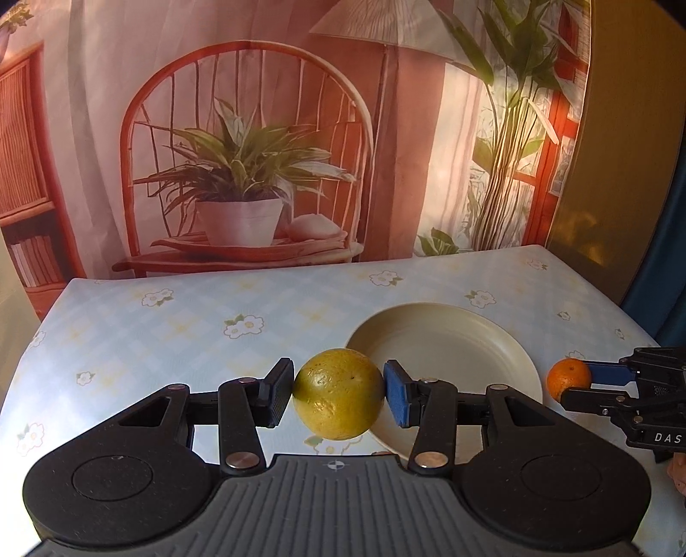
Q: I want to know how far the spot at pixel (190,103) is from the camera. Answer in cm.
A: Around 36.4 centimeters.
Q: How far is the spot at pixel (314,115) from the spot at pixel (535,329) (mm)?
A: Around 431 millimeters, point to point.
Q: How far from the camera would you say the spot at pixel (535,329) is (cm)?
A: Around 35.9 centimeters.
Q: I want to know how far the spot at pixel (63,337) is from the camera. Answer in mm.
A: Around 293 millimeters.
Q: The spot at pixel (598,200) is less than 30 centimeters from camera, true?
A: nope
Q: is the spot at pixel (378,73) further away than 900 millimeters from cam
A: nope
